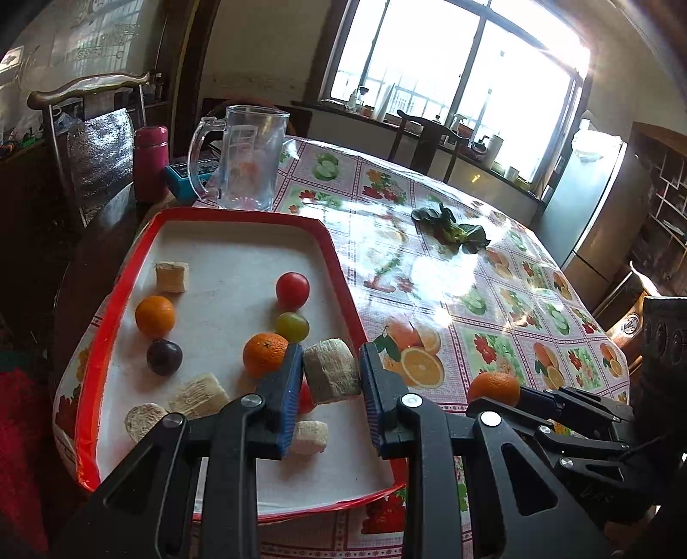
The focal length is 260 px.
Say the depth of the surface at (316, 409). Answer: roughly 17.6 centimeters
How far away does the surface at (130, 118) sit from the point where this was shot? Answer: roughly 50.4 centimeters
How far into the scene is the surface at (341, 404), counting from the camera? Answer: roughly 18.4 centimeters
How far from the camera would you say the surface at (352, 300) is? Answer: roughly 23.2 centimeters
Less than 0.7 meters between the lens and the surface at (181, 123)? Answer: no
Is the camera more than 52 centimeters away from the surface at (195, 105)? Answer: yes
